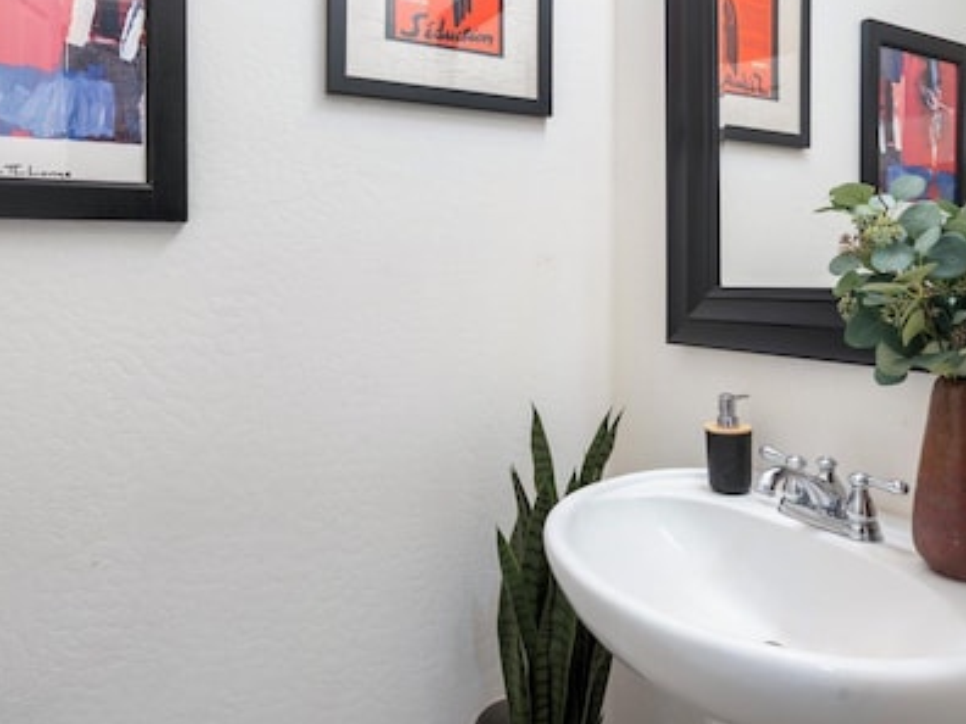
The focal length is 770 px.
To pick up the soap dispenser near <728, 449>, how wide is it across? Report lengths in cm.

6.9 cm

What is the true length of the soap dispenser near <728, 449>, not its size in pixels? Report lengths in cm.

15.7 cm

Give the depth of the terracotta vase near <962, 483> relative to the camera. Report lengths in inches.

35.8 in

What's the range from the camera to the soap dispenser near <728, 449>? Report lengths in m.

1.203 m

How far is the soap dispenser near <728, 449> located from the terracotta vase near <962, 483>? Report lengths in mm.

346 mm

